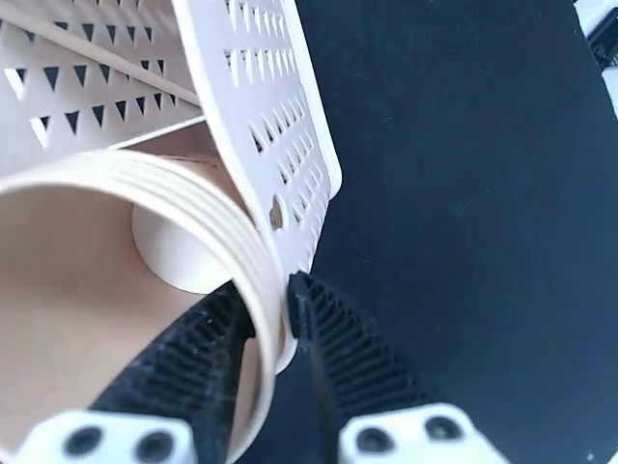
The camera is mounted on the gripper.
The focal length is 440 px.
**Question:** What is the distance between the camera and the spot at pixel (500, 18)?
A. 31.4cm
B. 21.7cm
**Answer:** A

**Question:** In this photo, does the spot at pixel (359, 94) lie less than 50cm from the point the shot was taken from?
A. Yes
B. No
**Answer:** A

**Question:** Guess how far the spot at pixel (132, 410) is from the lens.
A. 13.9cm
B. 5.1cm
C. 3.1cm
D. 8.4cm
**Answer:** D

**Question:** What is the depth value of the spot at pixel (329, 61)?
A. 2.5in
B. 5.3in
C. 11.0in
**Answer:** C

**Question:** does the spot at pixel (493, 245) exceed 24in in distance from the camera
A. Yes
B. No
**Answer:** B

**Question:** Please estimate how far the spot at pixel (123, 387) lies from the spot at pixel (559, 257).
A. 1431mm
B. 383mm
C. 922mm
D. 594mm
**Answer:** B

